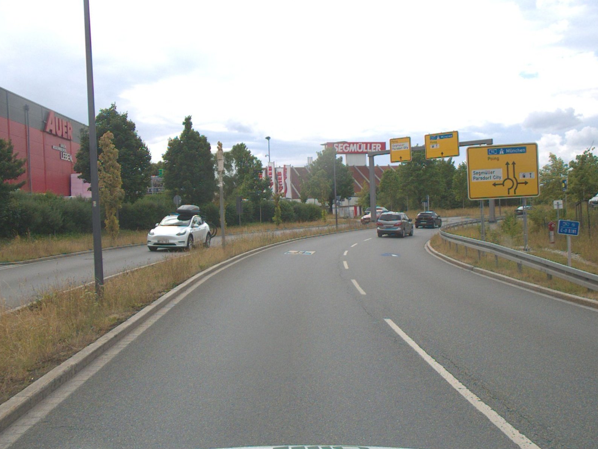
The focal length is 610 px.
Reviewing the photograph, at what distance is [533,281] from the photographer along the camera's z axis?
1408 centimetres

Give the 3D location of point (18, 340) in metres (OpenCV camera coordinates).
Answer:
(-3.19, 1.26, 6.87)

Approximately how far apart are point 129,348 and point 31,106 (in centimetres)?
5406

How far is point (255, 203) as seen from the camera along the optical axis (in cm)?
6704

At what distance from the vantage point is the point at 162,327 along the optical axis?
8.27 meters

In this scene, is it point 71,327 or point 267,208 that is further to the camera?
point 267,208

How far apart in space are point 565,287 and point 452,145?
135ft

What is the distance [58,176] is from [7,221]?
26595 millimetres

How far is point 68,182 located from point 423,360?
2426 inches

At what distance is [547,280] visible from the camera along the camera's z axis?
14136 millimetres

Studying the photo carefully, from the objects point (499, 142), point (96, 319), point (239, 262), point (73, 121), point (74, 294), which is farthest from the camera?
point (73, 121)

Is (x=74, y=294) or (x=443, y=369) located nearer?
(x=443, y=369)

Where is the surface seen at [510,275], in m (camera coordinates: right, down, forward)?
(5.48, 1.25, 15.79)

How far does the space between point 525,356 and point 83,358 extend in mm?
4860

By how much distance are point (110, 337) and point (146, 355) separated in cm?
70

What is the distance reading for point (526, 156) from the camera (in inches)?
934

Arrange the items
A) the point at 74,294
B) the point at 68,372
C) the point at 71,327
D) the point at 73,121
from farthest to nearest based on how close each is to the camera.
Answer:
the point at 73,121 → the point at 74,294 → the point at 71,327 → the point at 68,372

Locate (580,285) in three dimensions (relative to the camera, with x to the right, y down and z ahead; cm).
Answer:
(601, 124, 1307)

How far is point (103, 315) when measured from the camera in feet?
31.4

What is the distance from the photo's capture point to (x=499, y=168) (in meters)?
23.3

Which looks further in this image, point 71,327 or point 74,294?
point 74,294

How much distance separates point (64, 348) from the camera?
268 inches

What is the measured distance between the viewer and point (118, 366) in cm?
613
